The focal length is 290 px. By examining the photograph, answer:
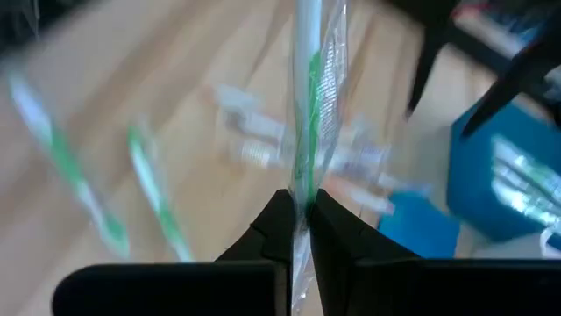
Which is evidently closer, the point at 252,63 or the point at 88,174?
the point at 88,174

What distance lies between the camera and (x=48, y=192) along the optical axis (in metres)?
0.222

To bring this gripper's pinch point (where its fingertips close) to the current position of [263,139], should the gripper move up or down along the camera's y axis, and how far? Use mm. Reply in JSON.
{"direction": "up", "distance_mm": 37}

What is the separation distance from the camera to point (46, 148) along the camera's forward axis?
0.764 feet

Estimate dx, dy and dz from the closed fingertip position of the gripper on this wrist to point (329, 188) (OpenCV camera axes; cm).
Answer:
(4.3, 1.6, 19.9)

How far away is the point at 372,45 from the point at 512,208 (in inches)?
11.64

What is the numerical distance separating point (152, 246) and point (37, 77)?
187 millimetres

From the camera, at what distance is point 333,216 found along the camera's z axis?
81 mm

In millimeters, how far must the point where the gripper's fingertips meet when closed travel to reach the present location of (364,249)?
47

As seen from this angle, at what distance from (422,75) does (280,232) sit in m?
0.167

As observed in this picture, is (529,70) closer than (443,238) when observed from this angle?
Yes

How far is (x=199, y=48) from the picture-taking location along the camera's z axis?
33.3 cm

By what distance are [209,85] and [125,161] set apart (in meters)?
0.121

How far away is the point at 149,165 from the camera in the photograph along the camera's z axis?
255 millimetres

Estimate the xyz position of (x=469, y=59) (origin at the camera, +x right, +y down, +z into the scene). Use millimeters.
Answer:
(365, -185, 542)

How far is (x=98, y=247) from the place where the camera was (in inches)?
8.59

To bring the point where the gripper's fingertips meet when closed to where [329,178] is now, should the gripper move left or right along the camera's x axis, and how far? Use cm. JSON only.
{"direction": "right", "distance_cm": 4.4}

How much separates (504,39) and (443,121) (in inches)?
14.19

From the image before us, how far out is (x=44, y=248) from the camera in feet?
0.678

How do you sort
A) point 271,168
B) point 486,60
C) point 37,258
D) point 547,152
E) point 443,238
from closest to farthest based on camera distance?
1. point 37,258
2. point 271,168
3. point 443,238
4. point 547,152
5. point 486,60

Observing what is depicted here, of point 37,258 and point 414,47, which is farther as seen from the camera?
point 414,47

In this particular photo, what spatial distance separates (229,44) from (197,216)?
21.5 cm

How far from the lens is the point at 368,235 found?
70 mm

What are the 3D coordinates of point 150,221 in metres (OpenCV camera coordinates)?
(-0.107, 0.055, 0.237)

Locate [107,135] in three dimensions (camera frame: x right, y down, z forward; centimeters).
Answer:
(-15.4, -1.8, 25.6)

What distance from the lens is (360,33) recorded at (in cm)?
45.8

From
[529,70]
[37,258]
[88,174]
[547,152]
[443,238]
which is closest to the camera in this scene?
[529,70]
